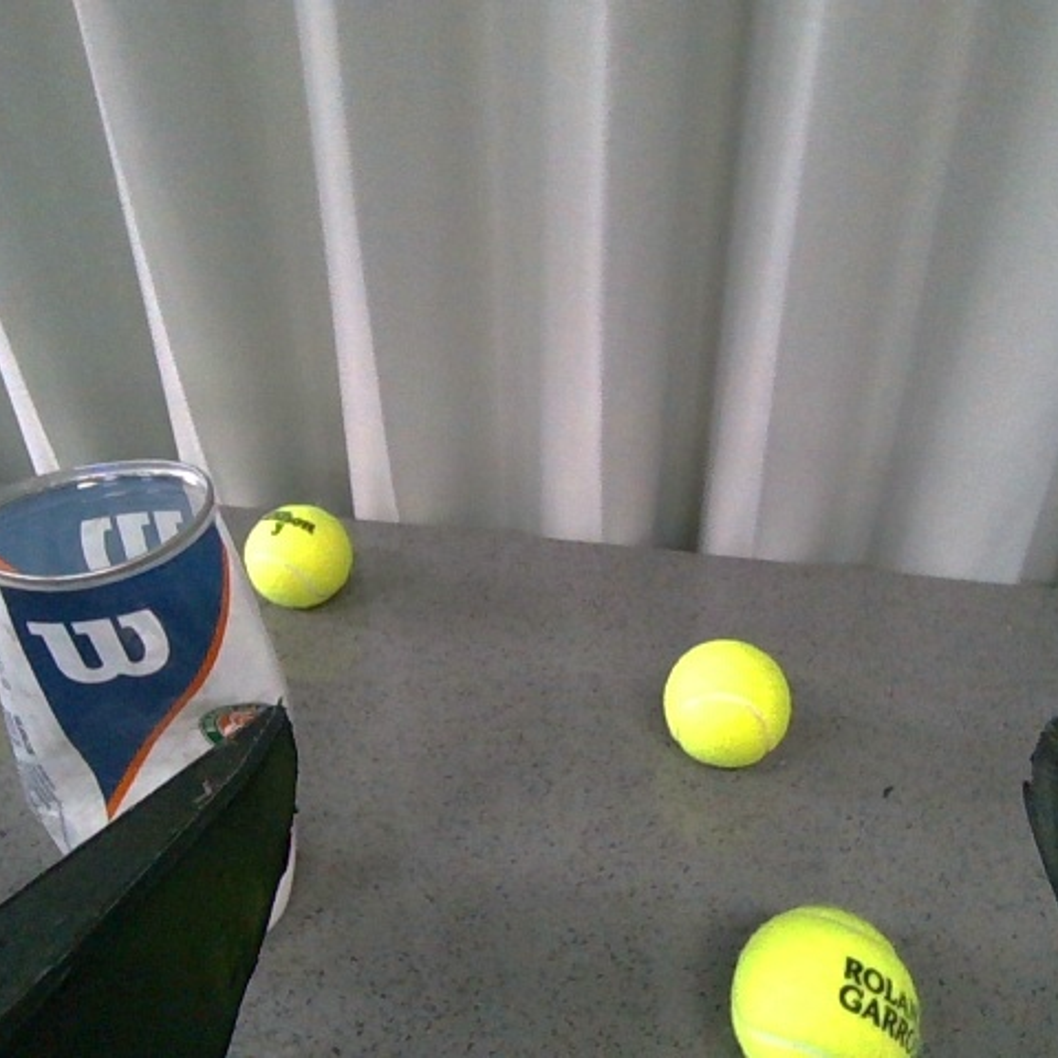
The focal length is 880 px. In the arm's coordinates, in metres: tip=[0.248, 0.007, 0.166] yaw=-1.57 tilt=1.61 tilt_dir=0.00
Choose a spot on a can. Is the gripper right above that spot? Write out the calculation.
Can: at (117, 605)
Going straight down, the gripper lands: below the image
Gap right in the image ≈ -0.149 m
Gap up in the image ≈ 0.147 m
Image right, in the arm's axes = (cos(yaw), sin(yaw)) = (cos(-1.57), sin(-1.57)) = (0.001, -1.000)
Image up, in the arm's axes = (-sin(yaw), cos(yaw)) = (1.000, 0.001)
Move = gap right * image right + gap up * image up = -0.149 * (0.001, -1.000) + 0.147 * (1.000, 0.001) = (0.147, 0.149) m
New position = tip + move = (0.248, 0.007) + (0.147, 0.149) = (0.395, 0.156) m
Length of the move = sqrt(0.147^2 + 0.149^2) = 0.209 m
Lined up (within 0.02 m)? 0.209 >= 0.02, so no
